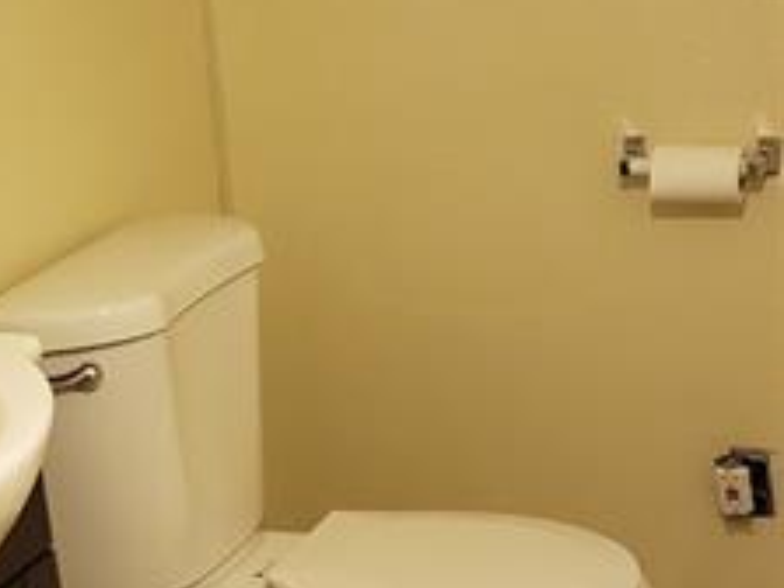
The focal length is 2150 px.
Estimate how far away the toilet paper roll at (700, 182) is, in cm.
261.1
